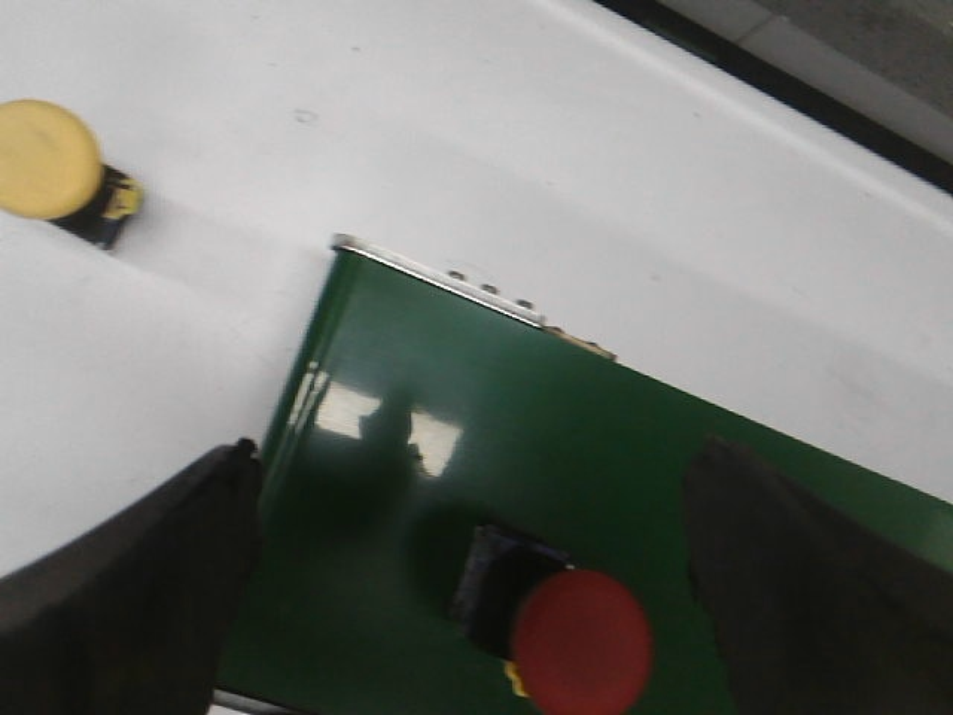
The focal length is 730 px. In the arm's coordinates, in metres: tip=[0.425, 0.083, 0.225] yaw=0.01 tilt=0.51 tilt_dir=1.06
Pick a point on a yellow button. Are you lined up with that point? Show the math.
Yellow button: pixel (51, 164)
Where the gripper would land: (352, 451)
Offset right in the image ≈ -0.097 m
Offset up in the image ≈ 0.088 m
Image right, in the arm's axes = (cos(yaw), sin(yaw)) = (cos(0.01), sin(0.01)) = (1.000, 0.010)
Image up, in the arm's axes = (-sin(yaw), cos(yaw)) = (-0.010, 1.000)
Move = offset right · image right + offset up · image up = -0.097 · (1.000, 0.010) + 0.088 · (-0.010, 1.000) = (-0.098, 0.087) m
New position = tip + move = (0.425, 0.083) + (-0.098, 0.087) = (0.327, 0.170) m
Length of the move = √((-0.098)² + 0.087²) = 0.131 m
Lined up (within 0.02 m)? 0.131 ≥ 0.02, so no
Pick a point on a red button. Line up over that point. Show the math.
Red button: pixel (581, 633)
Where the gripper would land: (352, 451)
Offset right in the image ≈ 0.039 m
Offset up in the image ≈ -0.030 m
Image right, in the arm's axes = (cos(yaw), sin(yaw)) = (cos(0.01), sin(0.01)) = (1.000, 0.010)
Image up, in the arm's axes = (-sin(yaw), cos(yaw)) = (-0.010, 1.000)
Move = offset right · image right + offset up · image up = 0.039 · (1.000, 0.010) + (-0.030) · (-0.010, 1.000) = (0.039, -0.030) m
New position = tip + move = (0.425, 0.083) + (0.039, -0.030) = (0.464, 0.053) m
Length of the move = √(0.039² + (-0.030)²) = 0.049 m
Already lined up (within 0.02 m)? 0.049 ≥ 0.02, so no
